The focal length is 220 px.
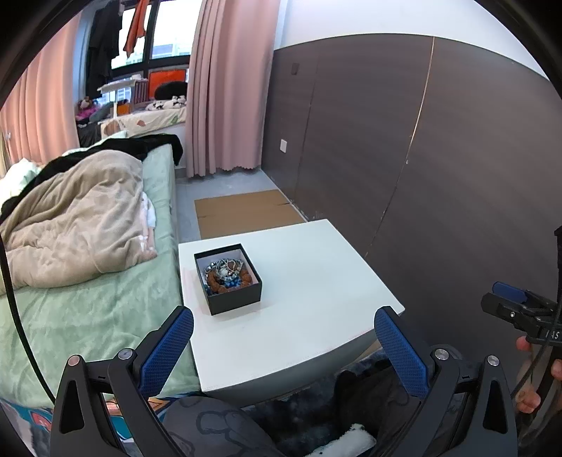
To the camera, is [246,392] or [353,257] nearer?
[246,392]

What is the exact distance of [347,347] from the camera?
15.29 inches

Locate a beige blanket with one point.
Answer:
(70, 217)

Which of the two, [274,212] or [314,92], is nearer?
[314,92]

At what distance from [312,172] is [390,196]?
58.9 centimetres

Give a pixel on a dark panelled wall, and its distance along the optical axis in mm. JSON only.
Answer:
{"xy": [439, 158], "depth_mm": 543}

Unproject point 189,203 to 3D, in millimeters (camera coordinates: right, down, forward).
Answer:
(-669, -292, 1437)

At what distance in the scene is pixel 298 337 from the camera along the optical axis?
0.363 m

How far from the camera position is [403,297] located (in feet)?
2.646

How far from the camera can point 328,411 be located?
572mm

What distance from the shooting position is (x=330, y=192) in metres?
1.151

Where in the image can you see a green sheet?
(88, 309)

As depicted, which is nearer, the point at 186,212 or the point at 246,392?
the point at 246,392

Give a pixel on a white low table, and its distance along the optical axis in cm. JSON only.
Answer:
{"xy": [316, 281], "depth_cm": 47.1}

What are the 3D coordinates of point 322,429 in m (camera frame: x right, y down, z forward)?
(0.134, 0.619, 0.520)

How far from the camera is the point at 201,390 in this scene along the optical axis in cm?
26.9

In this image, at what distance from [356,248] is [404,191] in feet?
1.326

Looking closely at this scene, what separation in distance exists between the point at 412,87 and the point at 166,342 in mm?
930

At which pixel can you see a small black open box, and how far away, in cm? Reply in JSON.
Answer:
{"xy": [228, 278], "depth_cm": 41.2}

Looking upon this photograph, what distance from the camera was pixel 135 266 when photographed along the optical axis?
427 mm

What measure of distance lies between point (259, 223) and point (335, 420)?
113.5cm

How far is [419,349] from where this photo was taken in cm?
6.6
